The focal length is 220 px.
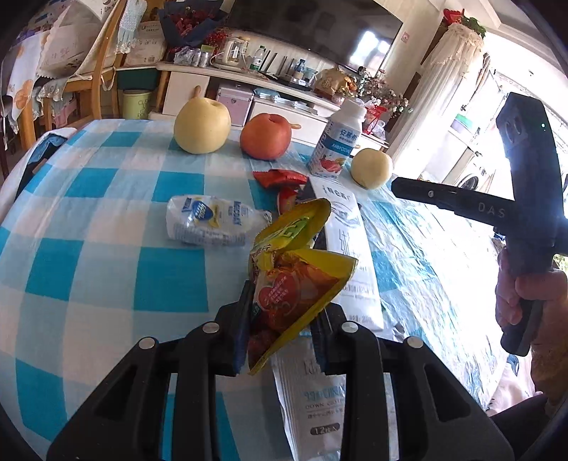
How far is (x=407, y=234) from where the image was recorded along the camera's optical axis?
328 millimetres

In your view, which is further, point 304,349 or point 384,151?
point 384,151

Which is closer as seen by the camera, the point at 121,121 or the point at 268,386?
the point at 268,386

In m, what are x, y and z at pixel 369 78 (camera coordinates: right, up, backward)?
(0.711, 1.230, -1.317)

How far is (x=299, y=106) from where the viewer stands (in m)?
1.276

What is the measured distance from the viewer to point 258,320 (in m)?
0.095

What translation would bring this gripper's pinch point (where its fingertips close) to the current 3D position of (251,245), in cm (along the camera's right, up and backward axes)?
(-2.6, 2.2, -6.5)

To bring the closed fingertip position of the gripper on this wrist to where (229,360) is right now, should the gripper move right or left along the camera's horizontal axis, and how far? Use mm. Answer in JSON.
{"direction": "left", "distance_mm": 17}

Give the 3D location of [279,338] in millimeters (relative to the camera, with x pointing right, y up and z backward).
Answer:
(-1, -47, -87)

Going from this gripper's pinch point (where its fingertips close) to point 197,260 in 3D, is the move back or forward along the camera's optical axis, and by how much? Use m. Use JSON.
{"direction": "forward", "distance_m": 0.035}

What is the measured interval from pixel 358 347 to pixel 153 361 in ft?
0.233

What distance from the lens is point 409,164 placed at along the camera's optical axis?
5.262 feet

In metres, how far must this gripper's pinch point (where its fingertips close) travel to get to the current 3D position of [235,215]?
0.081

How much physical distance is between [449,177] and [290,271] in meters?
2.566

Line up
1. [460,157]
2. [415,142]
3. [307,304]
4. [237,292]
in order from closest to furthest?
1. [307,304]
2. [237,292]
3. [415,142]
4. [460,157]

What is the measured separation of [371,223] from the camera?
0.996 ft

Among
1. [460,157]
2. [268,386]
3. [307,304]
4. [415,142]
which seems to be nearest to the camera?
[307,304]

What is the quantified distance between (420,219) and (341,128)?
0.900ft

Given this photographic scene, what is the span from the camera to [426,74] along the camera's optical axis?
114.2 centimetres

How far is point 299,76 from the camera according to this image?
4.148 feet

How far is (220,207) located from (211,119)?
12.9 cm

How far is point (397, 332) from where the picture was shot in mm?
180

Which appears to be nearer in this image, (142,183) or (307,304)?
(307,304)

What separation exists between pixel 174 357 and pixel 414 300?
26.3cm

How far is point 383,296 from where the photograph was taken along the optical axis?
210mm

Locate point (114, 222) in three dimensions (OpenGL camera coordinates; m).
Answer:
(-0.148, 0.008, -0.154)

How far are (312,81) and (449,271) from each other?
5.084 feet
